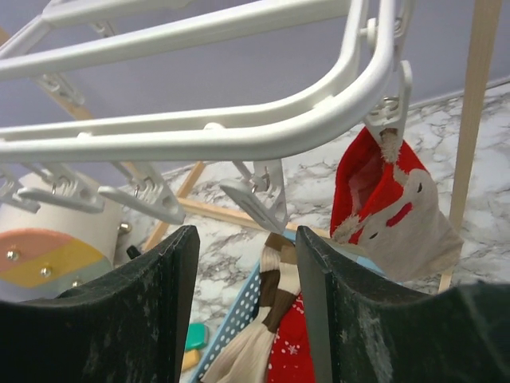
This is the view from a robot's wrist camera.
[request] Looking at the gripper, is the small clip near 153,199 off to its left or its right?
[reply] The answer is left.
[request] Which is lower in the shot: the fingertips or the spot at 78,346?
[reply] In the shot, the spot at 78,346 appears lower than the fingertips.
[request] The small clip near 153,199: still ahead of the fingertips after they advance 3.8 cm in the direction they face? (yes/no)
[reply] no
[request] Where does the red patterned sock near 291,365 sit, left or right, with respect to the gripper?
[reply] Pretty sure it's right.
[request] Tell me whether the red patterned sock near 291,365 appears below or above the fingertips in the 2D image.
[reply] In the 2D image, the red patterned sock near 291,365 is below the fingertips.
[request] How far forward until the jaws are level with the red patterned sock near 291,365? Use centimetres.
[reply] 1.4 cm from the fingertips.
